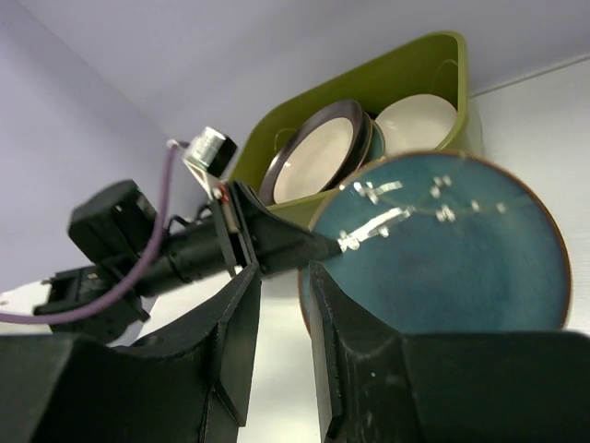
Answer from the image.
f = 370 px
Q1. Looking at this photo, is the plate located at 442,268 or the bin located at 406,51 farther from where the picture was taken?
1) the bin 2) the plate
A1. 1)

Q2. Looking at this photo, is the surface at 313,92 or the surface at 535,301 farther from where the picture was taken?
1) the surface at 313,92 2) the surface at 535,301
A2. 1)

Q3. Looking at this photo, is the surface at 451,85 or the surface at 252,91 farther from where the picture was taken?
1) the surface at 451,85 2) the surface at 252,91
A3. 2)

Q4. Looking at this photo, is the surface at 499,65 or the surface at 443,135 farther from where the picture was taken?
1) the surface at 443,135 2) the surface at 499,65
A4. 2)

